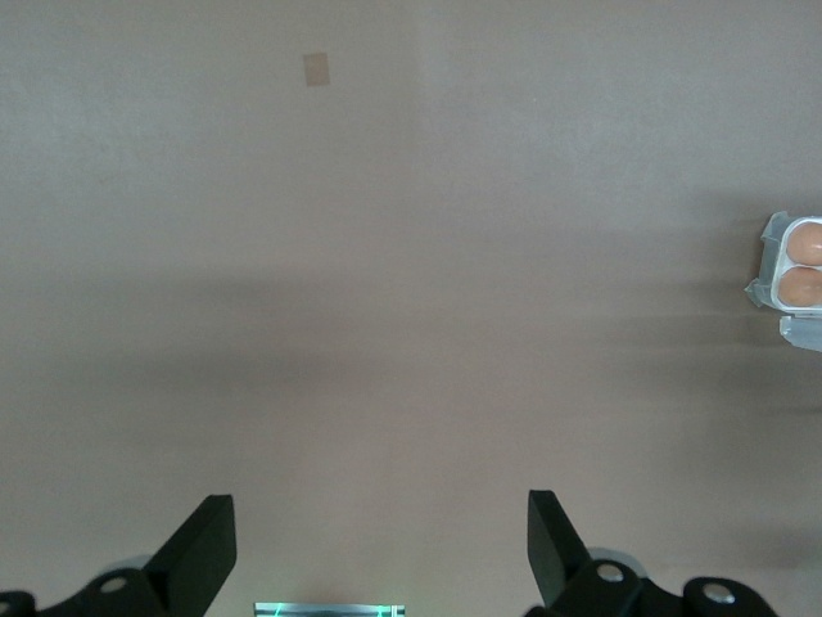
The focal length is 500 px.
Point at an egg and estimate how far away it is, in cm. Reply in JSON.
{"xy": [800, 286], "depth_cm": 50.0}
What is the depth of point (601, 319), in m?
0.55
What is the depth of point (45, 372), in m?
0.56
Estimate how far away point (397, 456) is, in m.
0.59
